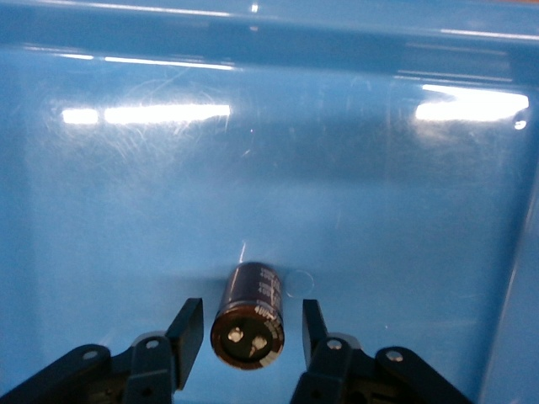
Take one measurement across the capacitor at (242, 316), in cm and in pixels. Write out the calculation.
Real size: about 2.7 cm
Edge pixels: (216, 316), (282, 316)
Size in pixels = 282 - 216 = 66 px
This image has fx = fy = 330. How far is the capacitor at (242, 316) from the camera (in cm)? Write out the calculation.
Depth = focal length * real size / size in pixels = 330 * 2.7 / 66 = 13.5 cm
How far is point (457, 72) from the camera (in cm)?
14.9
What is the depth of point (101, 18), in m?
0.14
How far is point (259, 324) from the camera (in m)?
0.13
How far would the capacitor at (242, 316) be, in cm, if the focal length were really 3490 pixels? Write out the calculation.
Depth = focal length * real size / size in pixels = 3490 * 2.7 / 66 = 142.8 cm
